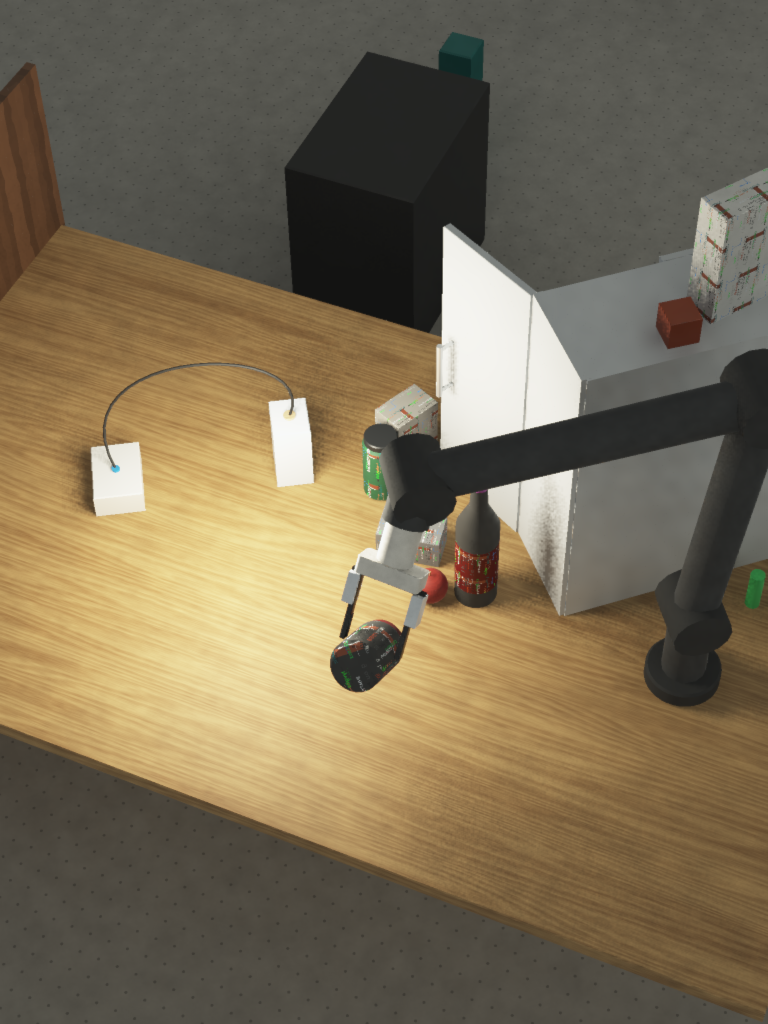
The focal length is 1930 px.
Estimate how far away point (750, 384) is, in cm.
274.9
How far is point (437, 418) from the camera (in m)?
3.55
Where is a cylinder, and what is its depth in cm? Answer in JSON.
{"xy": [755, 588], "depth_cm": 334.7}
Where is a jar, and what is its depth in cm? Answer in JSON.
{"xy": [365, 656], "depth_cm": 298.5}
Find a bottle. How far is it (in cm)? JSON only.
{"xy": [477, 552], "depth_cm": 328.0}
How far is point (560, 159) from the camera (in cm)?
532.7
